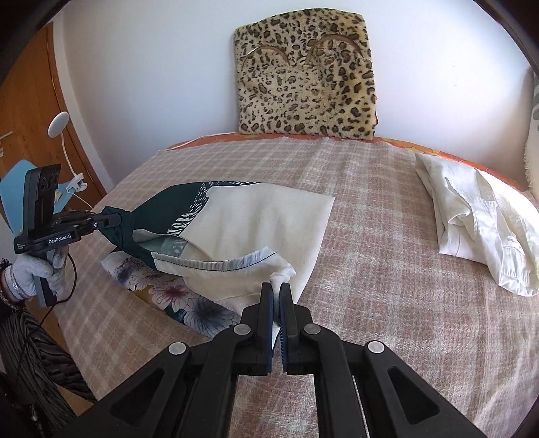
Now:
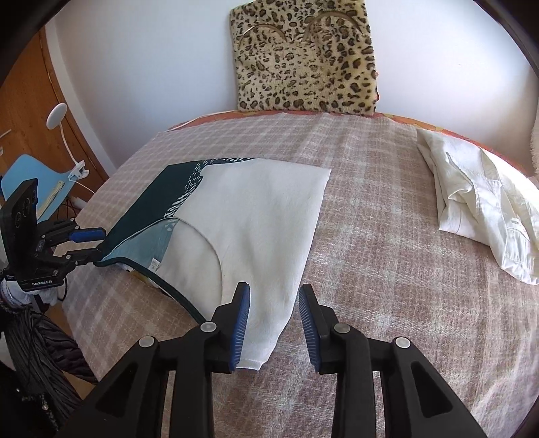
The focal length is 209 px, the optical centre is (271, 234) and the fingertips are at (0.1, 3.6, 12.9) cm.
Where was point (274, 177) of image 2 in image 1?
[279, 203]
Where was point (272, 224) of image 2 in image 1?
[277, 250]
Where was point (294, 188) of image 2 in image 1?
[298, 214]
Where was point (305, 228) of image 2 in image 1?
[312, 256]
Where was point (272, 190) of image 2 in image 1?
[276, 215]
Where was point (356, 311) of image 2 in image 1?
[363, 334]
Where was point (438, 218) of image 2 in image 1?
[438, 242]
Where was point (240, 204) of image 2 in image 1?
[245, 228]
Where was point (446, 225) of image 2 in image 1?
[446, 249]
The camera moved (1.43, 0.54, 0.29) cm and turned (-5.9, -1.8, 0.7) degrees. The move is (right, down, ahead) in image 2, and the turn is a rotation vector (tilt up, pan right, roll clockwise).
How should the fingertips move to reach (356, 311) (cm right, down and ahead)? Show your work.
In image 1: (363, 334)
Lens distortion: too large to triangulate
Estimated depth ≈ 14.7 cm
Right of the camera ≈ 6.7 cm
Down from the camera ≈ 6.0 cm
From the fingertips = (right, down, depth) - fingertips = (6.7, 6.0, 14.7) - (0.1, 3.6, 12.9) = (6.6, 2.4, 1.8) cm
Between the fingers? no
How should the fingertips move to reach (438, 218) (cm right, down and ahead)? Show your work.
In image 1: (438, 242)
Lens distortion: too large to triangulate
Estimated depth ≈ 16.9 cm
Right of the camera ≈ 17.8 cm
Down from the camera ≈ -1.7 cm
From the fingertips = (right, down, depth) - fingertips = (17.8, -1.7, 16.9) - (0.1, 3.6, 12.9) = (17.7, -5.3, 4.0) cm
Between the fingers? no
